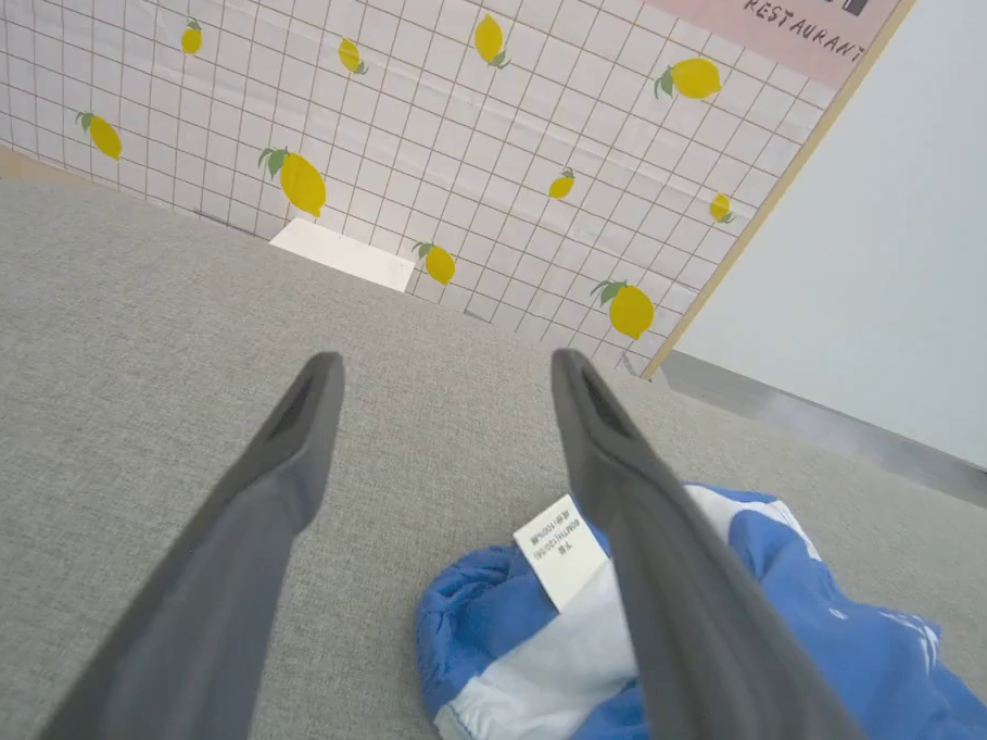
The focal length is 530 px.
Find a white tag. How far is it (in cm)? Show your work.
Pixel: (556, 540)
Endpoints: (540, 514), (583, 585)
Span in the image = √((583 − 540)² + (585 − 514)²) = 83 px
True span ≈ 2.7 cm
Distance from the camera = focal length × true span / span in the image = 530 × 2.7 / 83 = 17.2 cm
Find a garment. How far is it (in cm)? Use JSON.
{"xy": [528, 667], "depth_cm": 17.2}
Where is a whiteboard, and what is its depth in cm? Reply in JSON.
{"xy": [919, 298], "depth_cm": 97.6}
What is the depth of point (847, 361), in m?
1.066
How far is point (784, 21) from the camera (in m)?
0.659
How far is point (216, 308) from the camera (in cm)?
30.6
